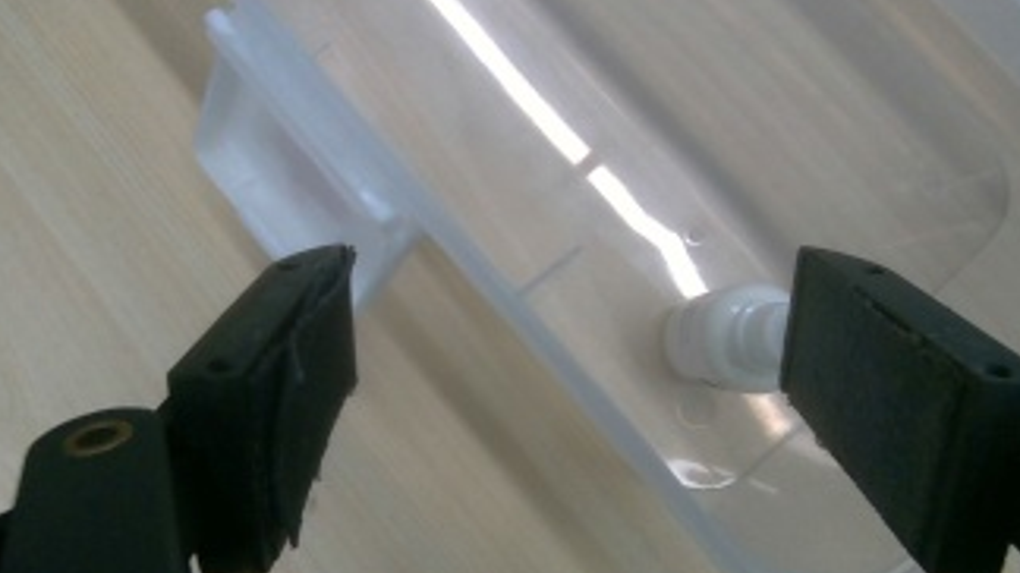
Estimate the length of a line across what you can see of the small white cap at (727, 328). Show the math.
Actual size ≈ 2.7 cm
Opposite edges: (727, 291), (727, 388)
Apparent size = 388 - 291 = 97 px
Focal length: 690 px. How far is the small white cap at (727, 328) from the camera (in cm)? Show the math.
Distance = focal length · actual size / apparent size = 690 · 2.7 / 97 = 19.2 cm
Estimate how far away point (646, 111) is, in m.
0.253
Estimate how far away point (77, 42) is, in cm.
25.3
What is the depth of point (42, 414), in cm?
23.3
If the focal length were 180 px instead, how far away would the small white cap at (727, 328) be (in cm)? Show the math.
Distance = focal length · actual size / apparent size = 180 · 2.7 / 97 = 5.0 cm
